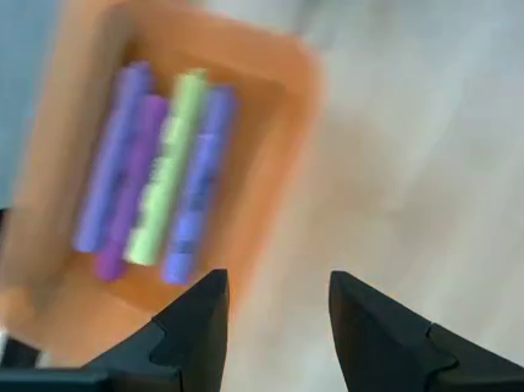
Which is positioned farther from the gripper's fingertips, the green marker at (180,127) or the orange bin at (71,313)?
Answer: orange bin
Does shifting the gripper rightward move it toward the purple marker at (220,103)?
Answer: nope
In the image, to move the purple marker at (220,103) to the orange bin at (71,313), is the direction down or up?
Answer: down
